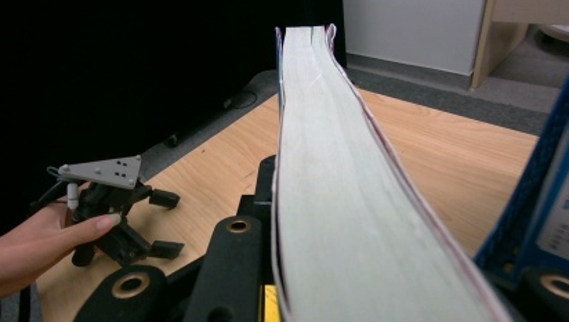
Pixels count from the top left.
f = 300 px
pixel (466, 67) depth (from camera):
55 inches
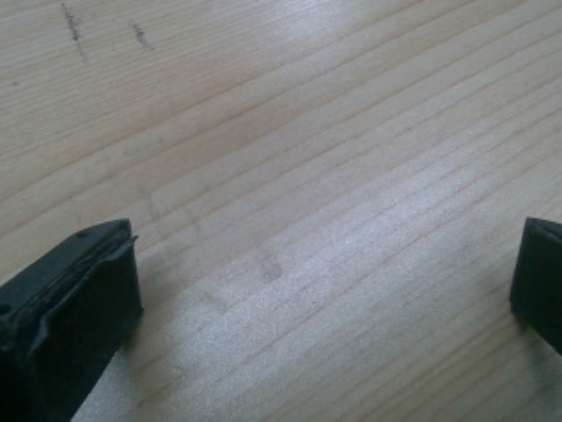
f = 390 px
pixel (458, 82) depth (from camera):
5 inches
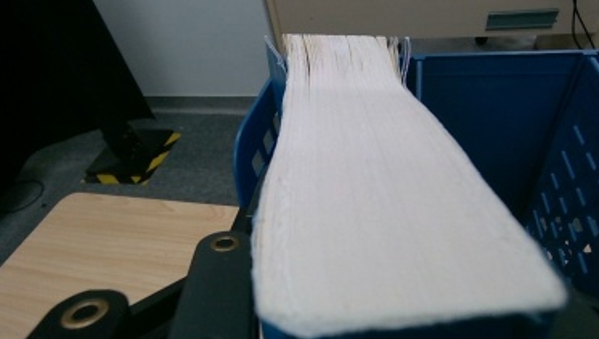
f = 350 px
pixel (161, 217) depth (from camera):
20 inches
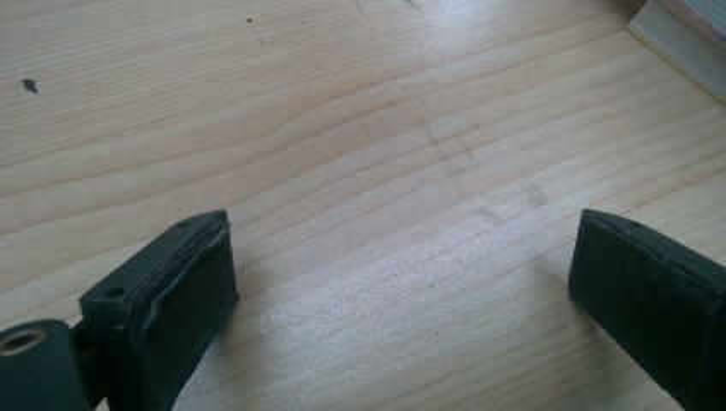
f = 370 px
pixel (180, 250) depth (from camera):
3 inches
